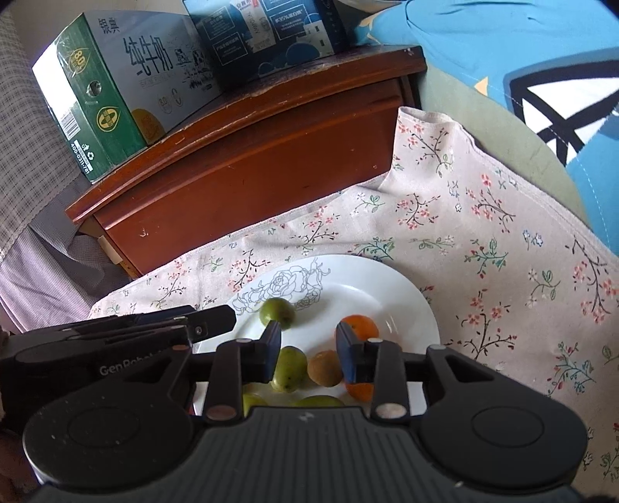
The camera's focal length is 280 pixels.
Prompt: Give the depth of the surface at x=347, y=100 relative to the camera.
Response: 0.277 m.

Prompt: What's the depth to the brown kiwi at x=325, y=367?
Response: It's 0.188 m away.

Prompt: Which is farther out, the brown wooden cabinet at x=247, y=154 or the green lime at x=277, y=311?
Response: It would be the brown wooden cabinet.

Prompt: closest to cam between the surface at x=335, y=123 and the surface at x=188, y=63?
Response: I'd say the surface at x=335, y=123.

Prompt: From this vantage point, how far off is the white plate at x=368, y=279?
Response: Close to 0.251 m.

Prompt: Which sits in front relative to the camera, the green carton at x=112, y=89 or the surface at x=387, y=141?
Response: The green carton at x=112, y=89 is closest.

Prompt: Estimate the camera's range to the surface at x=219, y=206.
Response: Looks like 0.350 m.

